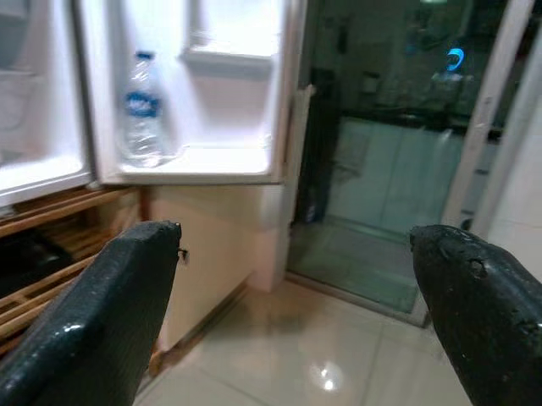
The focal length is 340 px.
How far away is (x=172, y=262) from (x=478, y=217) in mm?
1114

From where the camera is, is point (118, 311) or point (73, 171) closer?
point (118, 311)

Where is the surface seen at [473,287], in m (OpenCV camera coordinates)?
(0.043, 0.019, 0.071)

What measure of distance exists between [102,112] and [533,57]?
3.482 feet

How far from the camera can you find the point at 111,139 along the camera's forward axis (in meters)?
0.657

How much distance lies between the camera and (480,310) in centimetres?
6.9

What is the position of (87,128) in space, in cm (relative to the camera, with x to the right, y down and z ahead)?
(-36.4, -14.0, 67.8)

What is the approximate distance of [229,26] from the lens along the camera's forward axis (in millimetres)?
646

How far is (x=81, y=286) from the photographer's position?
0.205ft

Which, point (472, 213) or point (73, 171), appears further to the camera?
point (472, 213)

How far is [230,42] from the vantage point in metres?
0.654

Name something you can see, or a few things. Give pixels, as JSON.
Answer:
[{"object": "water bottle", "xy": [140, 114]}]

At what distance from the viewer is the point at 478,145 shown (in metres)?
1.019

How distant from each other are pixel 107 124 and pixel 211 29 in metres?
0.268

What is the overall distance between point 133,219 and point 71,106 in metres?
0.263

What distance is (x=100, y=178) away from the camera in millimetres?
692

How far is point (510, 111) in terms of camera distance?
961mm
